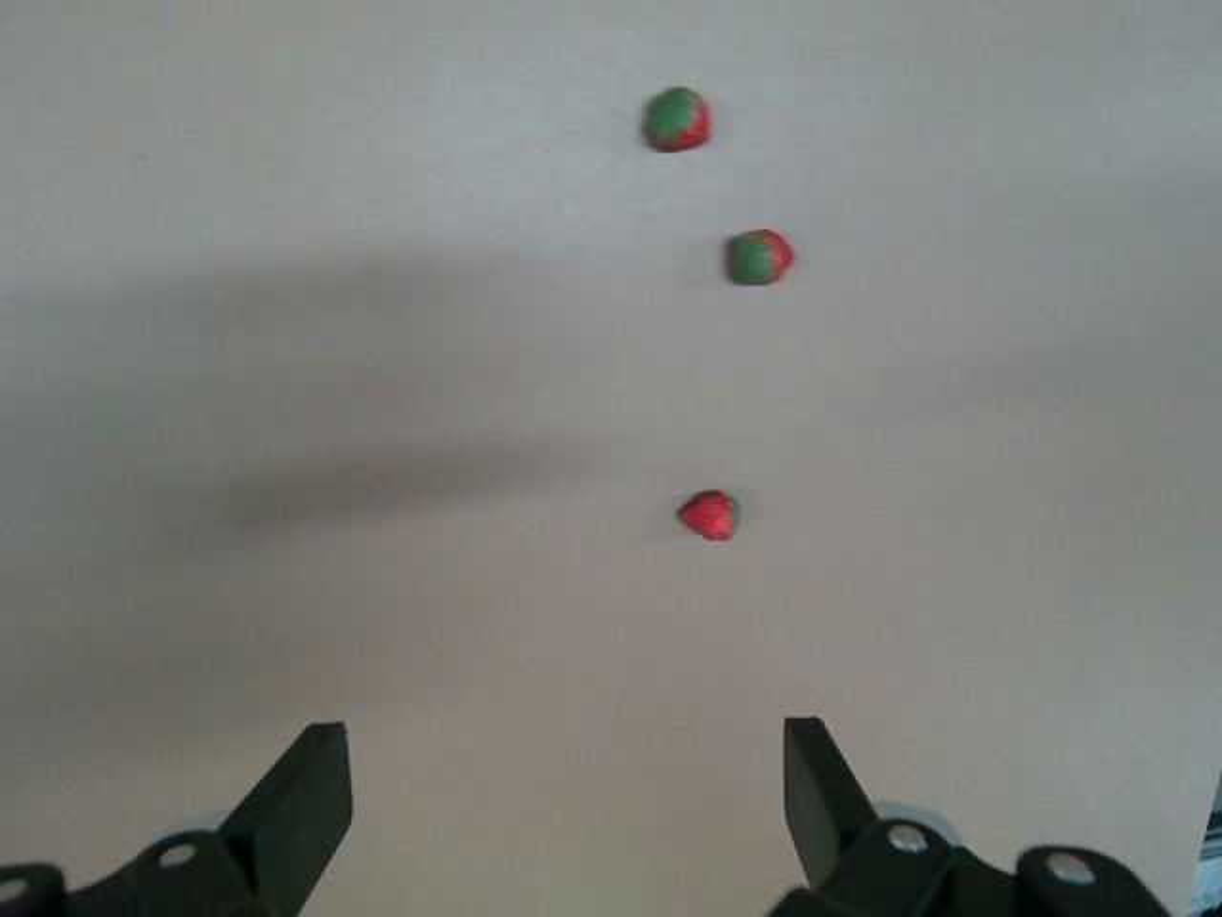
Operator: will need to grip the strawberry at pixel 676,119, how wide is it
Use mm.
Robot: Looks like 34 millimetres.
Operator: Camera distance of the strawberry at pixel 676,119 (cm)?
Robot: Looks like 39.0 centimetres.
